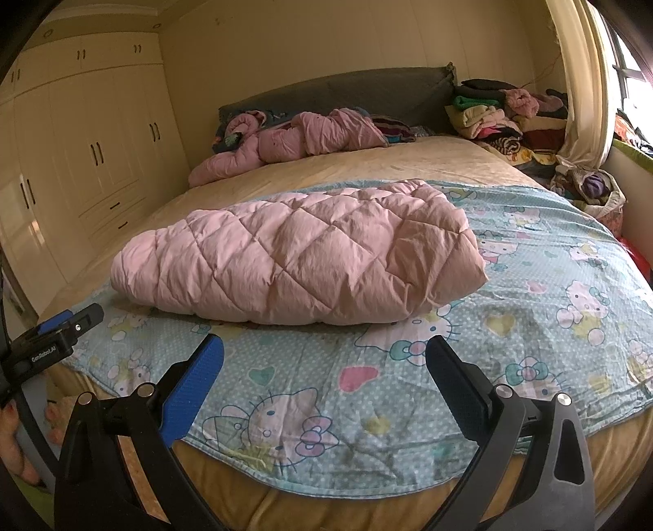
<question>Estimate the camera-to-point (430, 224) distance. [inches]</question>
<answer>Approx. 9.7 inches</answer>
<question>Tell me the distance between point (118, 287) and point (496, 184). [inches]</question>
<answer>Approx. 37.3 inches</answer>
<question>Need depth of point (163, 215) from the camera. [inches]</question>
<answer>Approx. 42.4 inches</answer>
